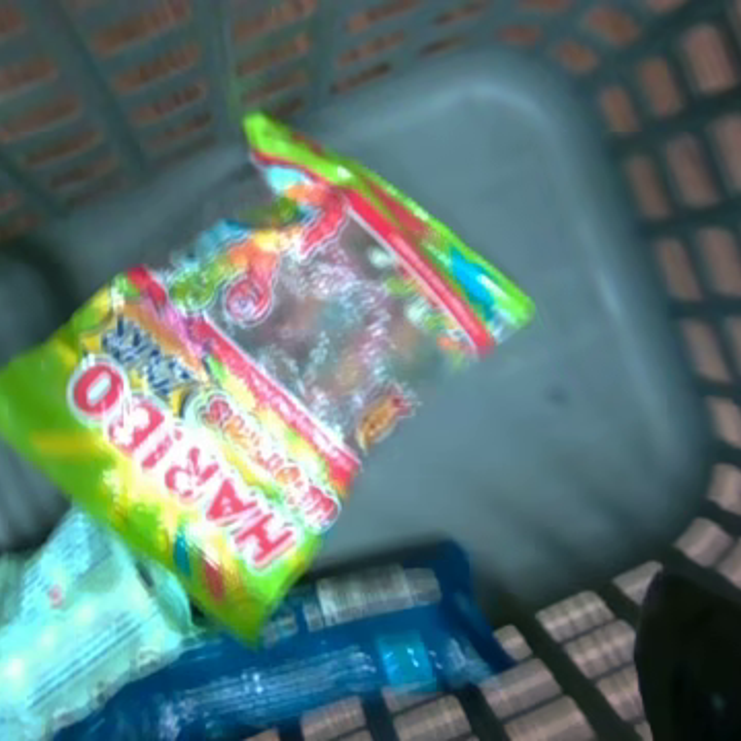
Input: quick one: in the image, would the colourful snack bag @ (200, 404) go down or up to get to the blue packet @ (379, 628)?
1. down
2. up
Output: 1
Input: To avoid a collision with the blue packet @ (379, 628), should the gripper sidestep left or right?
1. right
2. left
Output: 2
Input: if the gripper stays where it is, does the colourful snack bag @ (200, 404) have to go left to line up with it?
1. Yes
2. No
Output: 2
